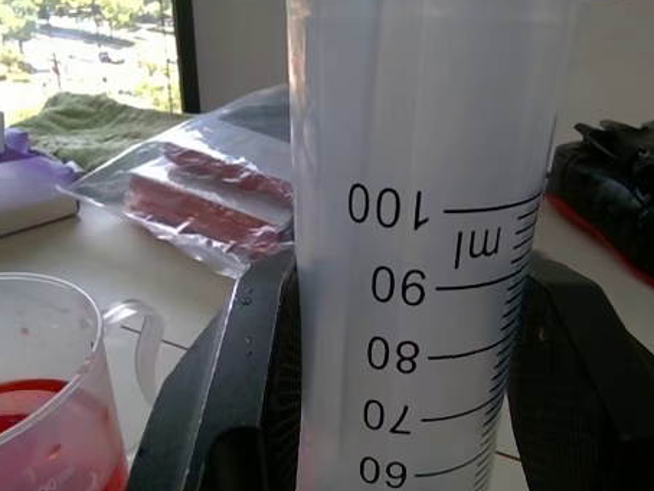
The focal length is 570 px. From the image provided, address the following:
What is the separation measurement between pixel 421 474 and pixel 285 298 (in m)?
0.03

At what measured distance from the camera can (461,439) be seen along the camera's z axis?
0.09 metres

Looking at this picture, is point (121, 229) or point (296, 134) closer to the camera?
point (296, 134)

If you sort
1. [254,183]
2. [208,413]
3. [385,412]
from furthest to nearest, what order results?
[254,183] → [385,412] → [208,413]

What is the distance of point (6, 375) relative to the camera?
0.689 feet

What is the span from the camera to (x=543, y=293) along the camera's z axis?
0.250 ft

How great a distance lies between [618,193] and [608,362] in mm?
386

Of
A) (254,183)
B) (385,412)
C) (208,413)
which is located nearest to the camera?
(208,413)

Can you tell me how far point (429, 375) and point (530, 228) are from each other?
24 millimetres

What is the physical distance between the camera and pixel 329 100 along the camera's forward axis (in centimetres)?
6.9

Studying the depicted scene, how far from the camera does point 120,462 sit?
0.20 m

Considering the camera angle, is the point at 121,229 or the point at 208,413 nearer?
the point at 208,413

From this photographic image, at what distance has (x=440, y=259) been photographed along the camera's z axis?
0.233 feet

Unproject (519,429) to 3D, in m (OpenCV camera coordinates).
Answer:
(0.028, 0.027, 0.083)

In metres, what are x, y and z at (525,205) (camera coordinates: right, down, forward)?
(0.025, -0.005, 0.073)

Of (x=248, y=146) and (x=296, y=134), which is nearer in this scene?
(x=296, y=134)

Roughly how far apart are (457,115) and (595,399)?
0.04 meters

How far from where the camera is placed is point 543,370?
2.92 inches

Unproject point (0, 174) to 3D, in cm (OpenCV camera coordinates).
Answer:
(-24.3, -5.3, 41.2)

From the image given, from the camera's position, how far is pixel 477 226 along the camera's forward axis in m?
0.07

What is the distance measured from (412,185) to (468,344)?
24 millimetres

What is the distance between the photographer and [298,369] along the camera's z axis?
8.3cm

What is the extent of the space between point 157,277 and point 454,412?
1.155 ft
